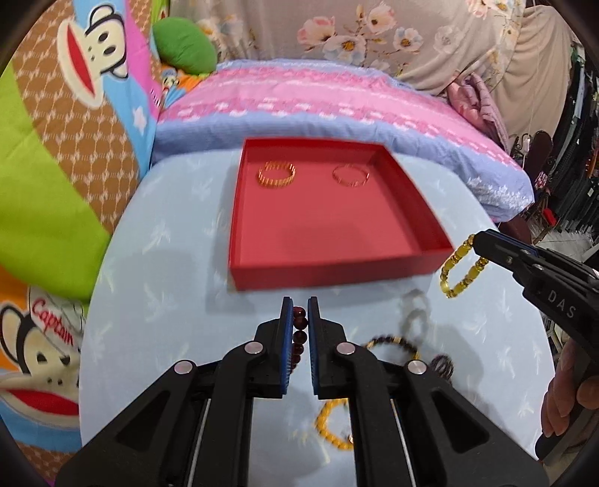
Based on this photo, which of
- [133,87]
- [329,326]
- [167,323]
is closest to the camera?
[329,326]

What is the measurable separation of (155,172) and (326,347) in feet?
1.385

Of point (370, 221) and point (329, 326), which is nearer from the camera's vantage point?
point (329, 326)

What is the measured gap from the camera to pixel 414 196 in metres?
0.294

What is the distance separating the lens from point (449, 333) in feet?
0.692

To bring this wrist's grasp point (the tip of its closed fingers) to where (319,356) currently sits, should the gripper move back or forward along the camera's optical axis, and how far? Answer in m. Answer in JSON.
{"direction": "back", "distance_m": 0.060}

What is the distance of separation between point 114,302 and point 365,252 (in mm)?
309

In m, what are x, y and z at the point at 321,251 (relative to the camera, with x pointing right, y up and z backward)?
(0.026, -0.010, -0.268)

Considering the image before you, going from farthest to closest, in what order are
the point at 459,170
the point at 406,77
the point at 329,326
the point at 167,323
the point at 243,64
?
the point at 406,77
the point at 243,64
the point at 459,170
the point at 167,323
the point at 329,326

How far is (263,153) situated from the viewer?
0.358m

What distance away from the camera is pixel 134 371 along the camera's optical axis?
158 millimetres

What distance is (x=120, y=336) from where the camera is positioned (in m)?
0.176

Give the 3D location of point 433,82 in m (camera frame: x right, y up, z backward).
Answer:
(0.731, 0.876, -0.870)

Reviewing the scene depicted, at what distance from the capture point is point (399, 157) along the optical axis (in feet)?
1.442

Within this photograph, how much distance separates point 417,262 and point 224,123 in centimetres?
42.8

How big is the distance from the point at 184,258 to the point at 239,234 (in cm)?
7.3

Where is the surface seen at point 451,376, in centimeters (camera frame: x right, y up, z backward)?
(16.6, -14.5, -17.9)

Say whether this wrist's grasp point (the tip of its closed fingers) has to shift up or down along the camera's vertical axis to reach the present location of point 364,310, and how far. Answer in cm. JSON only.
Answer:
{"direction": "down", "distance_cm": 3.6}

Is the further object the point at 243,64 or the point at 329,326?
the point at 243,64

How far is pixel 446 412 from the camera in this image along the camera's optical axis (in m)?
0.042

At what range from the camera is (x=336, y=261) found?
0.200m

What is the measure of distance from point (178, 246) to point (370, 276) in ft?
0.742

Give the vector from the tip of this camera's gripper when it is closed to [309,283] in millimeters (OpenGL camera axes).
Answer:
(10, -5, -97)

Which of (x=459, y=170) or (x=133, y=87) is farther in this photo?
(x=459, y=170)

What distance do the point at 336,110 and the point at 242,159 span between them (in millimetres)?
331

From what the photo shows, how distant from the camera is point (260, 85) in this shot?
58.7 cm

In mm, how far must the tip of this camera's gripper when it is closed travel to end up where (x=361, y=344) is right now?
114
